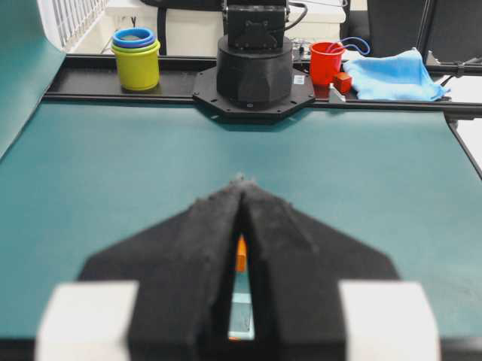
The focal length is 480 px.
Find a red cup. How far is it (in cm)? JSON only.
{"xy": [325, 62], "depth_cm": 87.4}
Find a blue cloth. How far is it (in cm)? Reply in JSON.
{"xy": [395, 75], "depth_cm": 91.1}
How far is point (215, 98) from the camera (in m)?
0.803
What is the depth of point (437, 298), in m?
0.088
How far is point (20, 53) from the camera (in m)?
0.786
